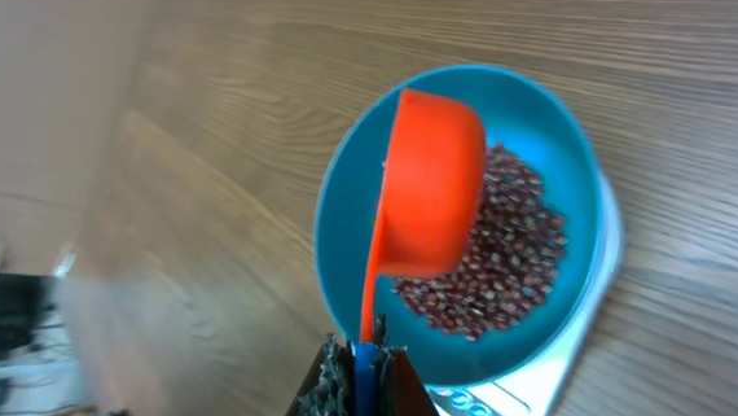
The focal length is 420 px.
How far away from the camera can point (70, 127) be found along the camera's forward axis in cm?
78.2

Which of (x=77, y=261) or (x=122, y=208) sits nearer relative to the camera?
(x=122, y=208)

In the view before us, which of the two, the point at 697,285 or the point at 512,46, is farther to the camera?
the point at 512,46

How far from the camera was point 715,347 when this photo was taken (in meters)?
0.214

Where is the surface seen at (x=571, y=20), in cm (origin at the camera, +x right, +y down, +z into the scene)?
(14.5, -13.4, 29.6)

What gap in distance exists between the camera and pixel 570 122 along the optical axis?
180mm

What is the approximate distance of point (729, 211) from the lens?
0.726ft

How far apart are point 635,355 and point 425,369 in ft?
0.404

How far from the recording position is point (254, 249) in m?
0.474

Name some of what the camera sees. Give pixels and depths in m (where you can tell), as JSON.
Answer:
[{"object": "bowl", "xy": [354, 241], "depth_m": 0.286}, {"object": "scoop", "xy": [425, 196]}]

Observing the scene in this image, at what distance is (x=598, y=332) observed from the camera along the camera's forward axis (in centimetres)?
24.8

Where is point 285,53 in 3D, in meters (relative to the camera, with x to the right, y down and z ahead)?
(-0.101, -0.187, 0.512)

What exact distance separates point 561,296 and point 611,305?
51 mm

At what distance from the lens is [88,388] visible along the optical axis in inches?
26.91

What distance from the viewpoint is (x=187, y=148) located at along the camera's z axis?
0.625 m

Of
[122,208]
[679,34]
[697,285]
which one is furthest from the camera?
[122,208]

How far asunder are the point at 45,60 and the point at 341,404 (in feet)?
2.938

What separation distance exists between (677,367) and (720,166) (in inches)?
4.44
